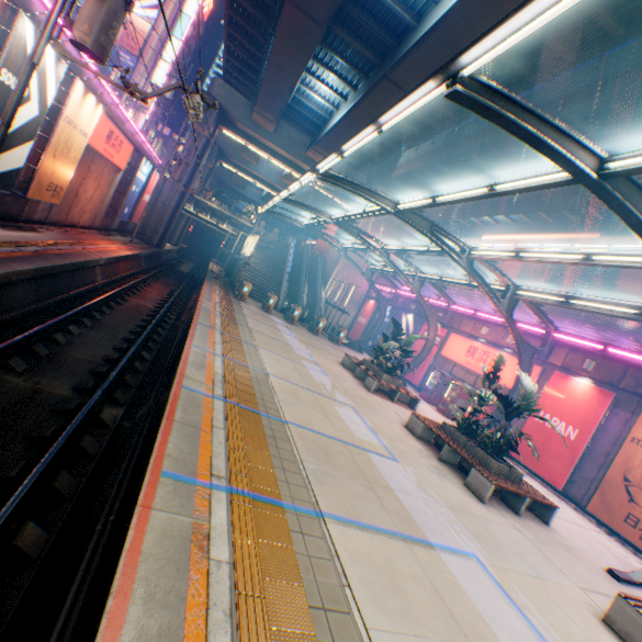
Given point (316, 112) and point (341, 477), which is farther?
point (316, 112)

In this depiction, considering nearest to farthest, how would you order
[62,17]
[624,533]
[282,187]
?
[62,17]
[624,533]
[282,187]

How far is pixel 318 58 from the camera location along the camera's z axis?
20592mm

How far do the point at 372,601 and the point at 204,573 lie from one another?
2005 mm

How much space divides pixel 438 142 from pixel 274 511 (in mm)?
28935

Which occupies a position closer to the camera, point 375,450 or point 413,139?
point 375,450

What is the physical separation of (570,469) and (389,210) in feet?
40.1

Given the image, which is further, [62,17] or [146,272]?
[146,272]

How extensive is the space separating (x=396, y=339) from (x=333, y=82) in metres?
17.2

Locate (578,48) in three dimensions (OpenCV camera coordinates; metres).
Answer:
(9.89, -10.47, 13.52)

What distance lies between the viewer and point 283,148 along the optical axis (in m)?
31.8

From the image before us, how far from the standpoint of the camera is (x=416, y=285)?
2161 centimetres

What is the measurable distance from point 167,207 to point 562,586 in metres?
33.3

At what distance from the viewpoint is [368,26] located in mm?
16280

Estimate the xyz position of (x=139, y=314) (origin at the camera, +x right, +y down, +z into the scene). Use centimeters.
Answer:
(-759, -29, 1450)

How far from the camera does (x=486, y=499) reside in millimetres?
9543

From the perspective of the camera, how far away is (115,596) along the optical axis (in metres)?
2.85

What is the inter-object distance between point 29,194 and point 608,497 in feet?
74.2

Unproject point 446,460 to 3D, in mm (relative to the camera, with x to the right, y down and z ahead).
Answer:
(3813, 4248, 10933)

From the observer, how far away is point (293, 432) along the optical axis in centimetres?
749

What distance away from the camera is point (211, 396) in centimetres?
729

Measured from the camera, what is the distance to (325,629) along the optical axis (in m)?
3.51

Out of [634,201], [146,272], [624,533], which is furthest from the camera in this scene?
[146,272]
